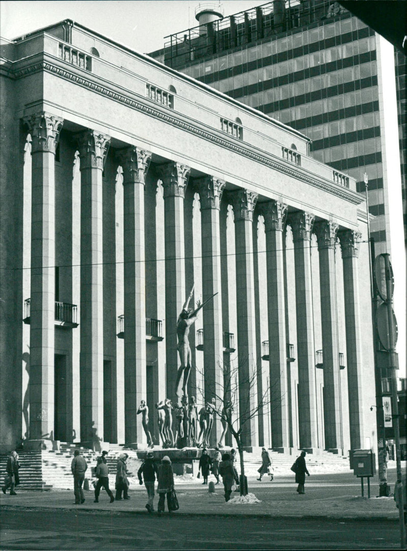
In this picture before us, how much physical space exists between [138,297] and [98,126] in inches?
343

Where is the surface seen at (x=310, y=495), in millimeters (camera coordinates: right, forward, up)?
(3519, 29125, -7256)

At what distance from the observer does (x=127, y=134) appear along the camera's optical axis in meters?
45.5

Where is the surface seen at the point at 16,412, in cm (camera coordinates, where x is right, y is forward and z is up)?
(-846, 3994, -622)

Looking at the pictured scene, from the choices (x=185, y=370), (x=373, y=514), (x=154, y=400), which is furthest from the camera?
(x=154, y=400)

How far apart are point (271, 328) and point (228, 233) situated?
660cm

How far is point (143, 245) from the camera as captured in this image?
45531mm

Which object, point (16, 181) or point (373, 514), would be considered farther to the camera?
point (16, 181)

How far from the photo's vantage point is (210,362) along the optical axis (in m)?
48.9

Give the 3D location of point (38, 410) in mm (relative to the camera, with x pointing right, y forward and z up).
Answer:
(-7142, 38281, -5873)

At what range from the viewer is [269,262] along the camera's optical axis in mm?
55844

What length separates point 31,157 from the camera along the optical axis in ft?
137

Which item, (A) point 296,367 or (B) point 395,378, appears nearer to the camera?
(B) point 395,378

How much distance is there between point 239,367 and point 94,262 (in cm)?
1200

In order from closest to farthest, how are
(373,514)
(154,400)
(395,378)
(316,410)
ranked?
1. (395,378)
2. (373,514)
3. (154,400)
4. (316,410)

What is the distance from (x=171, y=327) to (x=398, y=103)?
124 ft

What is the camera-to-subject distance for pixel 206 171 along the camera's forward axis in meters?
50.8

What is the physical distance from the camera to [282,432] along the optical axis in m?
53.3

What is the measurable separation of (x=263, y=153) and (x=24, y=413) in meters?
23.6

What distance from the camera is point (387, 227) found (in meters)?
74.2

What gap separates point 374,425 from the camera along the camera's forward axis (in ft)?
212

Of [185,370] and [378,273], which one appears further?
[185,370]

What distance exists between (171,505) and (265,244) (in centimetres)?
3677
